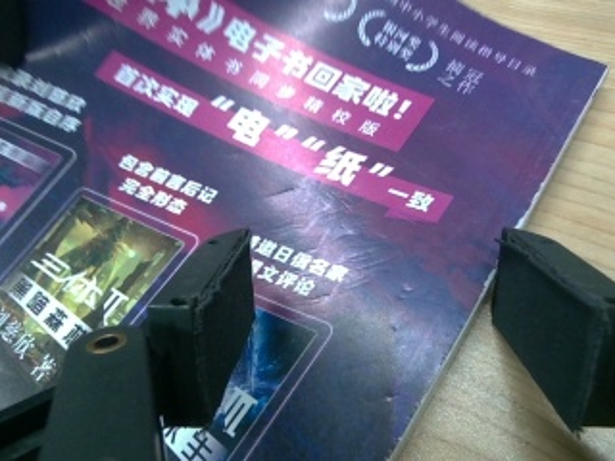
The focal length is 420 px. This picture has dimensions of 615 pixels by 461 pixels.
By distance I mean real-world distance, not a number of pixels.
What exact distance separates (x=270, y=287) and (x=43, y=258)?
73mm

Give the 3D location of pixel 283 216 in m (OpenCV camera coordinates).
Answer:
(-0.007, -0.004, 0.123)

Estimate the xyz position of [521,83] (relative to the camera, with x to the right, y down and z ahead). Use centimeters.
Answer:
(6.9, -4.7, 12.9)

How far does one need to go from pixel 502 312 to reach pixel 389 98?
0.08m

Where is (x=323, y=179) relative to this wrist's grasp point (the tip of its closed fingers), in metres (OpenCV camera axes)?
(-0.012, -0.022, 0.015)

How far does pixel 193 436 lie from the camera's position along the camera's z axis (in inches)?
3.50

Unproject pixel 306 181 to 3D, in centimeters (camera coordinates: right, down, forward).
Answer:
(0.0, -1.5, 12.8)

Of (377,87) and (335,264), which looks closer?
(335,264)

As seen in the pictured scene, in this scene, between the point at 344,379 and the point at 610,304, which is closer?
the point at 610,304

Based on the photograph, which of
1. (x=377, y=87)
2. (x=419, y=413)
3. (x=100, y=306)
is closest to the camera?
(x=419, y=413)

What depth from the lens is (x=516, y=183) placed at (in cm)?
11.0

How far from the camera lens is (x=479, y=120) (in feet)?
0.41

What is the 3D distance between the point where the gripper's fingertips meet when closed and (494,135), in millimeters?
52

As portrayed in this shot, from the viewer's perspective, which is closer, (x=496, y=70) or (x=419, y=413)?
(x=419, y=413)

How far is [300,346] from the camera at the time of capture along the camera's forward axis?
0.10 meters

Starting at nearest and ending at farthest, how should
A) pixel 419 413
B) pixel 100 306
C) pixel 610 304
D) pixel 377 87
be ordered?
pixel 610 304 → pixel 419 413 → pixel 100 306 → pixel 377 87

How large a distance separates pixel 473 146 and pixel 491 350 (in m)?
0.06

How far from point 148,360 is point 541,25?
17.7 centimetres

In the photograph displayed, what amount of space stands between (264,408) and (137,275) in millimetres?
55

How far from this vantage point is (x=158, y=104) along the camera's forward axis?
14.9 cm

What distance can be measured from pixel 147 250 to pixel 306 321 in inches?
2.16

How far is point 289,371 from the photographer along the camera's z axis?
0.10 m

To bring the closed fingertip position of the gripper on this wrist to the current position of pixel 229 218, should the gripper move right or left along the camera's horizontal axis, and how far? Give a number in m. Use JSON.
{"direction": "left", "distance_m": 0.040}

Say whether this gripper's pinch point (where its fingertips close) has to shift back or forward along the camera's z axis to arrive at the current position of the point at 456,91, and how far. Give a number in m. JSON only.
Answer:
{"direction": "forward", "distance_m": 0.022}

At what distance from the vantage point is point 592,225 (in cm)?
10.7

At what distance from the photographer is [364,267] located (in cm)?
10.8

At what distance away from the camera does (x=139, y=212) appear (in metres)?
0.13
